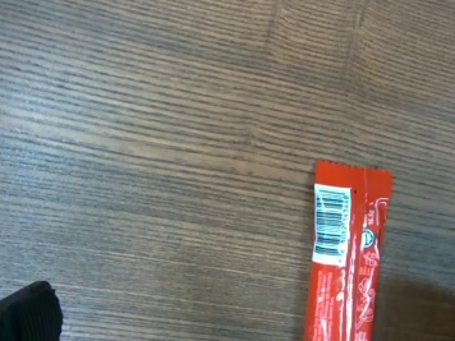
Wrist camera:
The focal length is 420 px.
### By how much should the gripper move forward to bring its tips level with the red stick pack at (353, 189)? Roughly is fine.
8 centimetres

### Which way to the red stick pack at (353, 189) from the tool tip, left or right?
right

